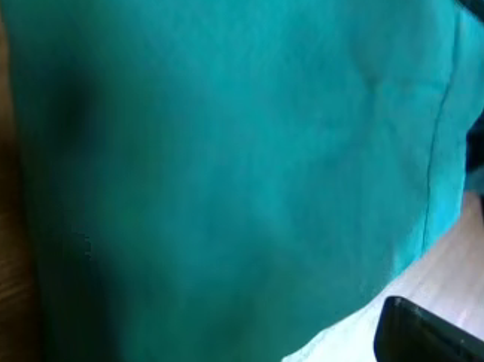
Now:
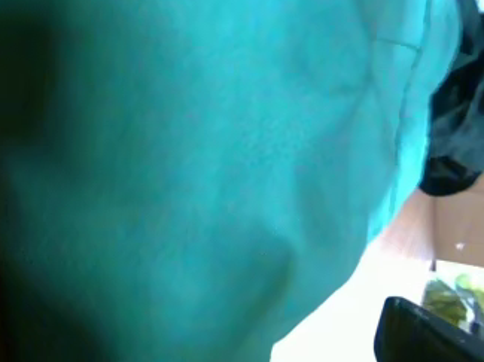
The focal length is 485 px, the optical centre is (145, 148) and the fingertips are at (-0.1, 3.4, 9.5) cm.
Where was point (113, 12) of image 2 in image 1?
[123, 64]
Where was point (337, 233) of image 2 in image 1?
[344, 251]
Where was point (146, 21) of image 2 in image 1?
[149, 71]
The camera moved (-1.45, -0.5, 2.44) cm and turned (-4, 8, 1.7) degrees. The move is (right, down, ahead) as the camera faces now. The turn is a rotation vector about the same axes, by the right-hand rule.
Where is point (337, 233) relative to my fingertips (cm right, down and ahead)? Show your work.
Same point in image 1: (344, 251)
Lens distortion: small
With the camera's turn undone = (344, 251) rotated by (4, -8, -1.7) degrees = (269, 208)
Shift in x = 269 - 337 = -68 px
Pixels from centre = 269 - 145 = 124 px
Depth = (focal length · move right - pixels from centre · move ahead) / shift = (485 · (-1.45) - 124 · 2.44) / (-68) = (-703.25 - 302.56) / (-68) = -1005.81 / (-68) = 14.8 cm
Right of the camera = (x - centre x) · depth / focal length = (337 - 145) · 14.8 / 485 = 5.9 cm
Down from the camera = (y - centre y) · depth / focal length = (233 - 148) · 14.8 / 485 = 2.6 cm
From the fingertips = (right, down, depth) - fingertips = (5.9, 2.6, 14.8) - (-0.1, 3.4, 9.5) = (6.0, -0.8, 5.3) cm
Would the fingertips close on that exact spot? no
